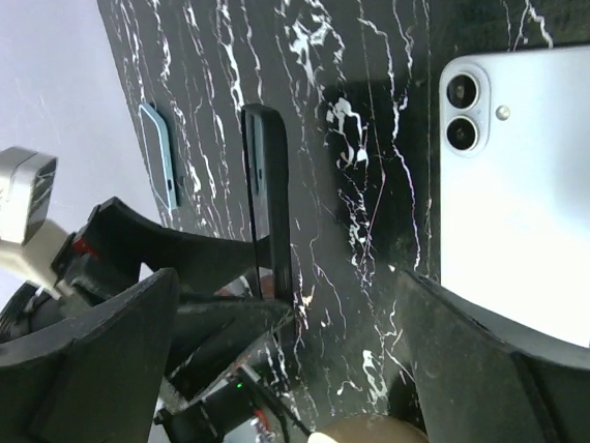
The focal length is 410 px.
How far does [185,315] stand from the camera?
217 mm

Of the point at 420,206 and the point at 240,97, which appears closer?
the point at 420,206

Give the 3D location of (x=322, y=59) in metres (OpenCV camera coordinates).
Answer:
(0.016, -0.098, 0.244)

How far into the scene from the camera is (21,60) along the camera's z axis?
1.943 feet

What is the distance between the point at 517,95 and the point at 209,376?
20.7 centimetres

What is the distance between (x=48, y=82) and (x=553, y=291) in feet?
2.326

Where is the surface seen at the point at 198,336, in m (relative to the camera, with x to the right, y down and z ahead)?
(-0.054, 0.064, 0.224)

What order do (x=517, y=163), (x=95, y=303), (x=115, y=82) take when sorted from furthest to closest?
(x=115, y=82), (x=95, y=303), (x=517, y=163)

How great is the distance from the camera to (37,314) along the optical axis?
234mm

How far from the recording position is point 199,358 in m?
0.228

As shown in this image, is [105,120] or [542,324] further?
[105,120]

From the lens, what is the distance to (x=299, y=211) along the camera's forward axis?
328 mm

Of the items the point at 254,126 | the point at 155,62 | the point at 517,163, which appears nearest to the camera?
the point at 517,163

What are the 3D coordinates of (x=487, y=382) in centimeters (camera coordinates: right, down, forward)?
(3.7, 3.1, 7.7)

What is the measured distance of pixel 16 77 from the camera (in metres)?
0.595

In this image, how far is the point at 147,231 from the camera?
11.09 inches

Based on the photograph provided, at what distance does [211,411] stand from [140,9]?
53.4 cm

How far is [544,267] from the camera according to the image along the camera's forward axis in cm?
16.7

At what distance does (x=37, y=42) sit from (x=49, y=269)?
1.799ft

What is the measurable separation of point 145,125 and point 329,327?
395 mm

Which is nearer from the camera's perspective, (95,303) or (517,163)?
(517,163)

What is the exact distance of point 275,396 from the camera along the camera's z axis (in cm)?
55.1

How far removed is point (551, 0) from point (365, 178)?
0.423 ft
